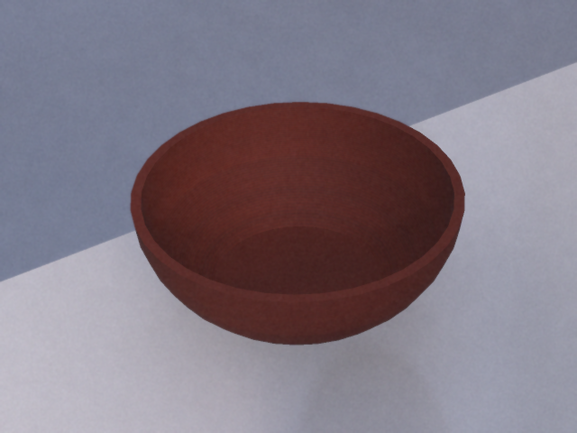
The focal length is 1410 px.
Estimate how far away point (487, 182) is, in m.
0.462
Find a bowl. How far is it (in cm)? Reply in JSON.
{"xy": [297, 219], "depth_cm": 43.9}
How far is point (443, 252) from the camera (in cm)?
37.8
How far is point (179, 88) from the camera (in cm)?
182.2
